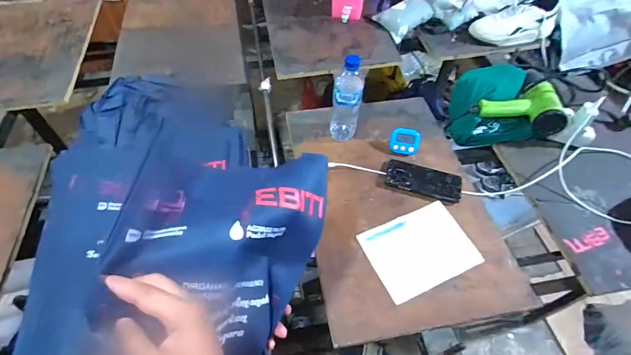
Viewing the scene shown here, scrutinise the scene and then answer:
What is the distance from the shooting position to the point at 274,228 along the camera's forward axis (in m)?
0.404

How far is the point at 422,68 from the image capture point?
2.509 meters

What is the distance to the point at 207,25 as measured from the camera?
1215 mm

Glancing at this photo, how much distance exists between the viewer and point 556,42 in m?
1.998

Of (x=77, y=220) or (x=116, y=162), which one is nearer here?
(x=77, y=220)

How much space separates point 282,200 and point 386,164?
0.494 m

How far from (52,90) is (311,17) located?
91.5 centimetres

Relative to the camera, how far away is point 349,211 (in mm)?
779

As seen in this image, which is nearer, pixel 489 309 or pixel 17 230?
pixel 17 230

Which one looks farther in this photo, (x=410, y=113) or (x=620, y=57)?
(x=620, y=57)

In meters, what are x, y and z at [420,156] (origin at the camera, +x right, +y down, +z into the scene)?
(0.265, -0.053, 0.878)

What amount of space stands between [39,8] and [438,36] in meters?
1.503

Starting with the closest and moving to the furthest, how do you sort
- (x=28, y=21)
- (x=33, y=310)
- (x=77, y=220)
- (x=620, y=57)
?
(x=33, y=310)
(x=77, y=220)
(x=28, y=21)
(x=620, y=57)

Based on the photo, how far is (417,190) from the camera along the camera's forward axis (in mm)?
806

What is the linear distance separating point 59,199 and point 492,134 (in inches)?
38.99

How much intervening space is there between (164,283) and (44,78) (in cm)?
116.0

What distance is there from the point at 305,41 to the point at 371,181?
604 millimetres

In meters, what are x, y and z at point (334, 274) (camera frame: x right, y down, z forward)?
(0.037, 0.196, 0.695)

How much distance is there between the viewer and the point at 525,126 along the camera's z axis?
0.879m

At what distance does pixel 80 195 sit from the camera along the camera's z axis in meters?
0.642

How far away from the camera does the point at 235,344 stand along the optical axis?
40.1 centimetres

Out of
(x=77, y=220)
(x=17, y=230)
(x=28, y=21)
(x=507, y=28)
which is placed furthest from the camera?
(x=28, y=21)

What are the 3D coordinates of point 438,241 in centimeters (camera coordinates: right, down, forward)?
(25.0, 13.1, 71.0)
